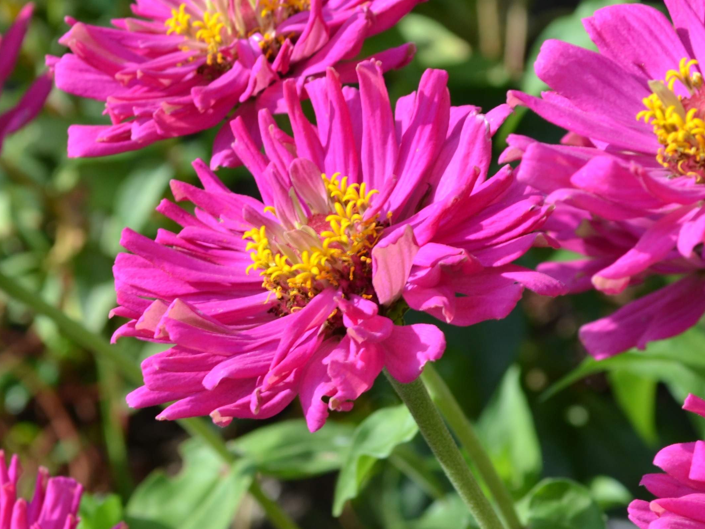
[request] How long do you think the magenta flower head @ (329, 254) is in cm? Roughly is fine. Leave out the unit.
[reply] 7
